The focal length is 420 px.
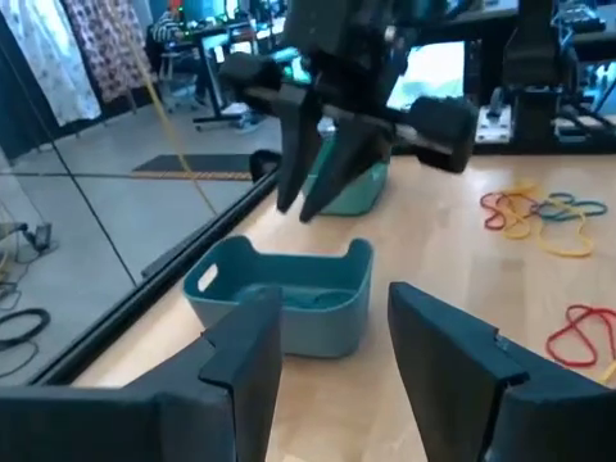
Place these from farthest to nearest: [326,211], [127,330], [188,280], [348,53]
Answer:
[326,211]
[127,330]
[188,280]
[348,53]

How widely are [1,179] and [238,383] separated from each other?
14.961ft

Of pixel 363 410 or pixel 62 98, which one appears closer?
pixel 363 410

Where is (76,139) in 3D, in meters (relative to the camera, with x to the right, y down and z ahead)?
(-2.837, -1.123, 5.025)

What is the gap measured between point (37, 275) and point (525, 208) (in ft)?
8.38

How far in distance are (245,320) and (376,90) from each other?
0.769ft

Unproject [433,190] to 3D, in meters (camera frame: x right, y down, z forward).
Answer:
(0.167, -0.054, 0.559)

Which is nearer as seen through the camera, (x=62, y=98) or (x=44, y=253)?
(x=44, y=253)

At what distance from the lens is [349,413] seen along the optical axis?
28.4 cm

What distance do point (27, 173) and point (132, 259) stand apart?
8.452 feet

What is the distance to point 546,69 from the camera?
549mm

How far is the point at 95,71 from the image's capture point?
16.334 ft

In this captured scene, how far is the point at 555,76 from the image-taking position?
0.55 meters

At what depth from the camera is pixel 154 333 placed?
392mm

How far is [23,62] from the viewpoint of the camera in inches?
172.97

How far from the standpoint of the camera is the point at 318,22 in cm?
23.3

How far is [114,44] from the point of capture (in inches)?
199.61

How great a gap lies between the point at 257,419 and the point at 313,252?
0.40 m

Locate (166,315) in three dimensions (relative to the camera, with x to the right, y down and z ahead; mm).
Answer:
(-142, 84, 413)

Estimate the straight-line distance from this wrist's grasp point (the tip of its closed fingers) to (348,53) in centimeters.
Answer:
17.9

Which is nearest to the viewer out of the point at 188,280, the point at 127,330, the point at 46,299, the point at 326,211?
the point at 188,280

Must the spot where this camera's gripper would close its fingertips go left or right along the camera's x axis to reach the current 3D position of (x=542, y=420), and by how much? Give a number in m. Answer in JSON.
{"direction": "right", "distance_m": 0.021}

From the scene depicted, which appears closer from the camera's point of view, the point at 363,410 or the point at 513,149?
the point at 363,410

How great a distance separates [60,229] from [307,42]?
3.07 m

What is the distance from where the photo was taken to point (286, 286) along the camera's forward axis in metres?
0.41

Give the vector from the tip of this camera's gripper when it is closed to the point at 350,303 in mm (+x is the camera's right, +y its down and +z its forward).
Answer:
(22, 32, 189)

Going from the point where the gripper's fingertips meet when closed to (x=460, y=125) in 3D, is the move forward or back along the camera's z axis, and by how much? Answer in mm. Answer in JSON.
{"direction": "forward", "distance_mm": 133}
